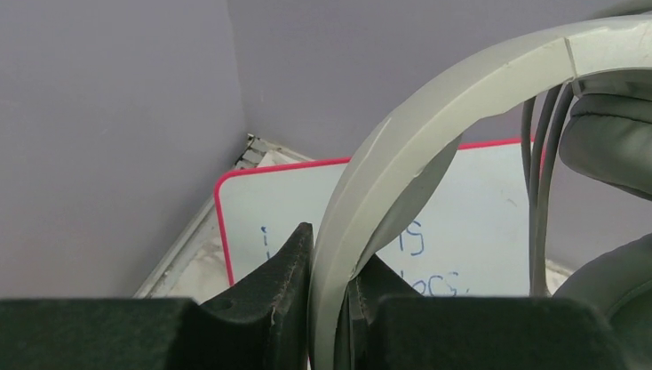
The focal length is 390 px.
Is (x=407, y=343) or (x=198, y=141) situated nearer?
(x=407, y=343)

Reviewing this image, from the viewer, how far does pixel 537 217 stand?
15.7 centimetres

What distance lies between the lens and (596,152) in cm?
11.0

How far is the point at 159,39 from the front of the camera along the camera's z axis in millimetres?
451

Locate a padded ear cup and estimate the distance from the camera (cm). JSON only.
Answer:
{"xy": [645, 148], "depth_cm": 9.9}

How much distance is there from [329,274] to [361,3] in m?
0.441

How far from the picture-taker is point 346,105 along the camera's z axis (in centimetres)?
60.1

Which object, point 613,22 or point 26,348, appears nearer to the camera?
point 26,348

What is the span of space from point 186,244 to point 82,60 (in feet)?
1.182

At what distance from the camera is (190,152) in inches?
23.97

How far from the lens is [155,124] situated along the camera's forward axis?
0.505 metres

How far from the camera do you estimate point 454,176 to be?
1.570ft

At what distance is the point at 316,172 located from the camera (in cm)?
44.8

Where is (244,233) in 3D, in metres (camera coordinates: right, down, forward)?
(-0.094, 0.056, 0.454)

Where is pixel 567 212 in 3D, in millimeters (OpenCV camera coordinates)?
(372, 42, 567)

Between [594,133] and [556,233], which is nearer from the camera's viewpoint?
[594,133]

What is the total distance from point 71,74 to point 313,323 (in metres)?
0.380

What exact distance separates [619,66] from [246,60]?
0.599 m
